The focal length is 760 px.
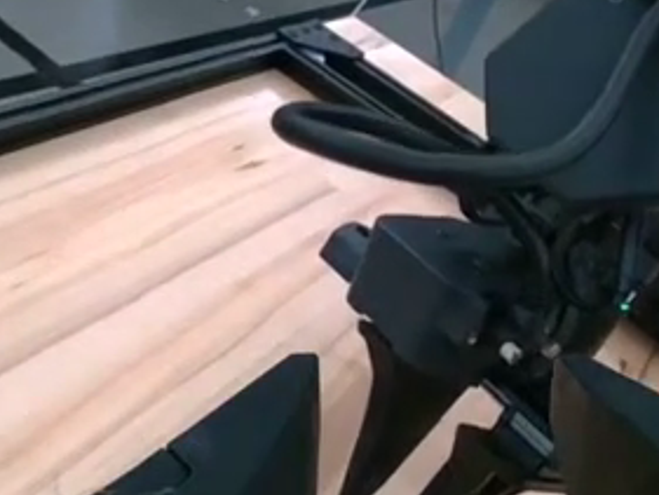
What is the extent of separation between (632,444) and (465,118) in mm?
657

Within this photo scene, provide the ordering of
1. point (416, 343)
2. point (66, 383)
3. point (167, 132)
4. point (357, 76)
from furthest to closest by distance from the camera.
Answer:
point (357, 76) → point (167, 132) → point (66, 383) → point (416, 343)

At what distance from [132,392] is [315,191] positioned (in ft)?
0.75

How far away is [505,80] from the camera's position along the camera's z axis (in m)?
0.21

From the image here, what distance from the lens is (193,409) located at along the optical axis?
376mm

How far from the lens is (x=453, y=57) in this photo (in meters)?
2.45

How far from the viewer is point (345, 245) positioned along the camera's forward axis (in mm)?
330

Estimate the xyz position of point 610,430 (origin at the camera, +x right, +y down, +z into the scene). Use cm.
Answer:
(3.1, 2.0, 8.2)

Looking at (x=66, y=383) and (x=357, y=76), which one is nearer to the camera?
(x=66, y=383)

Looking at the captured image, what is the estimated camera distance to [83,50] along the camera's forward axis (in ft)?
7.20

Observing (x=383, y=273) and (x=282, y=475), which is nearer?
(x=282, y=475)

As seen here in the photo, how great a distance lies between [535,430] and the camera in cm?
26.3

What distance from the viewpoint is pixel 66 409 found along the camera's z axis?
352mm

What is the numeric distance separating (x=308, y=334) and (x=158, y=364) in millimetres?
92

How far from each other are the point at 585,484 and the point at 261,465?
42 mm

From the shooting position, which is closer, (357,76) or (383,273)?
(383,273)

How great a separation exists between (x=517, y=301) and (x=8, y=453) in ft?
0.74

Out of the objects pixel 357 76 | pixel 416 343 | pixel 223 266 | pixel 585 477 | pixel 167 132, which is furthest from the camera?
pixel 357 76

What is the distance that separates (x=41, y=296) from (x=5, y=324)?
2.6 centimetres

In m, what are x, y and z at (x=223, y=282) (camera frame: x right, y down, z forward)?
(-0.061, 0.021, 0.449)

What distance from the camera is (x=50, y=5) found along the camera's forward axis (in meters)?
2.31

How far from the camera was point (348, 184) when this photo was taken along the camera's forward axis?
57.4 centimetres

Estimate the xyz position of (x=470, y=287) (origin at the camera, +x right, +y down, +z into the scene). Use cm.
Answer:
(4.2, 1.2, 22.6)
